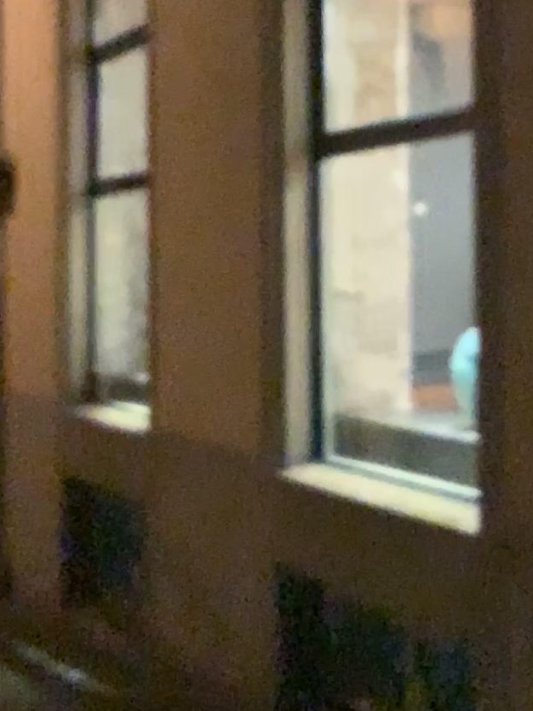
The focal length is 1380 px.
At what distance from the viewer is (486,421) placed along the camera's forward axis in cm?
457

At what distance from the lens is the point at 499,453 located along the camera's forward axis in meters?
4.48

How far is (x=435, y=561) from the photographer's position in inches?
192

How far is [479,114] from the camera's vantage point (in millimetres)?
4493

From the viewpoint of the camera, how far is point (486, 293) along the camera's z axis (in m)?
4.51
